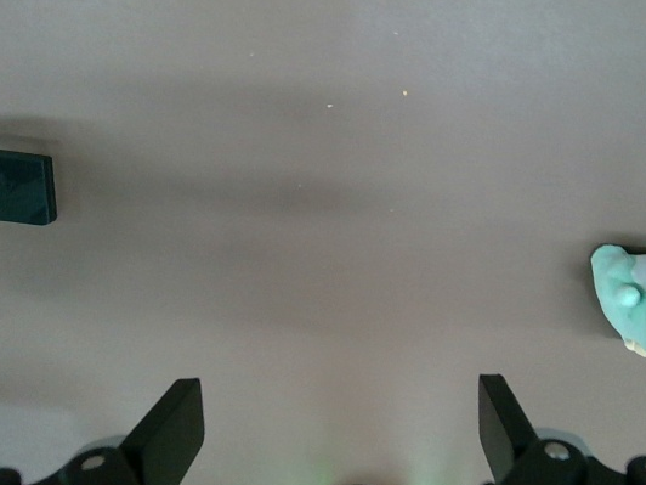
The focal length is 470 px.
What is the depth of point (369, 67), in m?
0.501
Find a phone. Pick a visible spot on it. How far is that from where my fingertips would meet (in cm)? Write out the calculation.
Where the fingertips would meet: pixel (341, 384), depth ≈ 16.4 cm
Phone: pixel (20, 189), depth ≈ 54.3 cm
Ahead = object depth - fingertip depth = 54.3 - 16.4 = 37.9 cm
Right of the fingertips ≈ -40.0 cm
Down from the fingertips ≈ -8.8 cm
Straight-line distance = √(ahead² + right² + down²) = √(37.9² + (-40.0)² + (-8.8)²) = 55.8 cm
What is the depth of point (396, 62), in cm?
49.9
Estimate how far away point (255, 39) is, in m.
0.498
